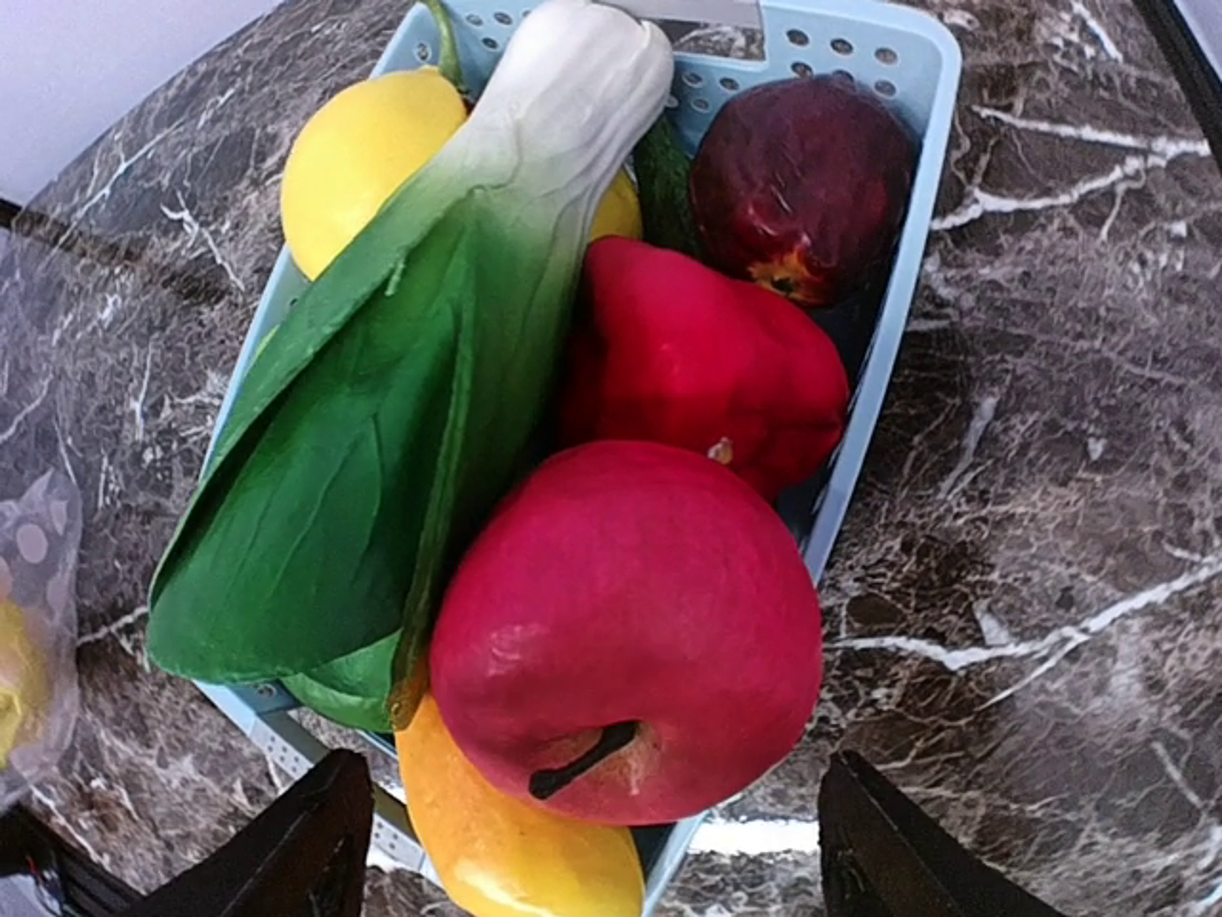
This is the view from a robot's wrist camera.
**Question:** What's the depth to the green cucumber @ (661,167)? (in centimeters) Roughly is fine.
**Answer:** ~22 cm

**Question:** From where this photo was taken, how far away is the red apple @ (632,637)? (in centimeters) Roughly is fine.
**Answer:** ~9 cm

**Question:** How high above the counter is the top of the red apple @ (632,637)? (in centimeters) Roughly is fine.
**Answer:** ~15 cm

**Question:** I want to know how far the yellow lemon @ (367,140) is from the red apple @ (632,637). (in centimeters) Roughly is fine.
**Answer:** ~17 cm

